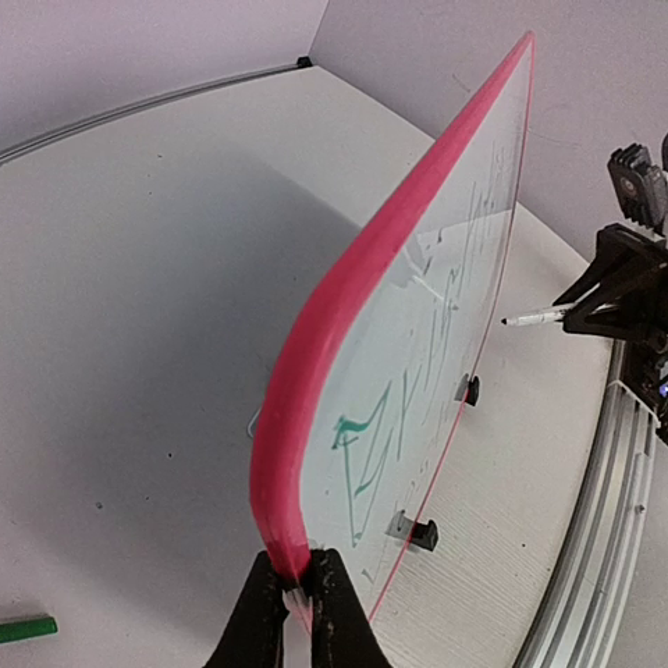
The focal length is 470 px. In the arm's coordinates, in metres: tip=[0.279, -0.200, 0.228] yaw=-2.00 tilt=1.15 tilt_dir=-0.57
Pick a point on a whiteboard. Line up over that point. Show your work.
Whiteboard: pixel (362, 404)
Where the gripper would land: (304, 565)
Offset right in the picture ≈ 0.000 m
Offset up in the picture ≈ 0.022 m
Picture right, in the arm's axes = (cos(yaw), sin(yaw)) = (cos(-2.00), sin(-2.00)) = (-0.416, -0.909)
Picture up, in the arm's axes = (-sin(yaw), cos(yaw)) = (0.909, -0.416)
Move = offset right × picture right + offset up × picture up = 0.000 × (-0.416, -0.909) + 0.022 × (0.909, -0.416) = (0.020, -0.009) m
New position = tip + move = (0.279, -0.200) + (0.020, -0.009) = (0.299, -0.209) m
Distance to move = √(0.020² + (-0.009)²) = 0.022 m
Lined up before moving (within 0.02 m)? 0.022 ≥ 0.02, so no
